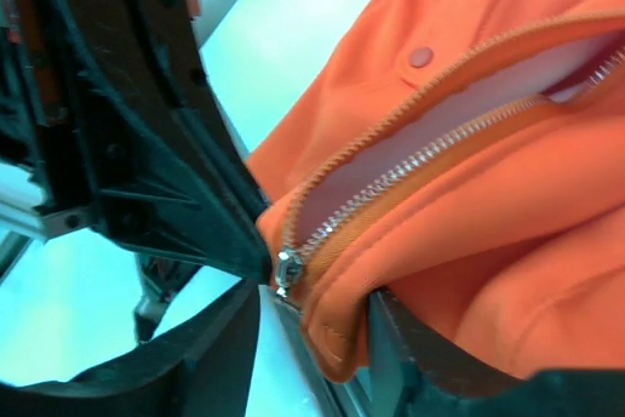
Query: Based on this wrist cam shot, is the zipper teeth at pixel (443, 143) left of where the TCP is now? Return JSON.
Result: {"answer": false}
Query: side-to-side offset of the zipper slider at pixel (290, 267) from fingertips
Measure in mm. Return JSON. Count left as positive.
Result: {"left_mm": 6}
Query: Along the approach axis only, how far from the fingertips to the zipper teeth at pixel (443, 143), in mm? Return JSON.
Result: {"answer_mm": 25}
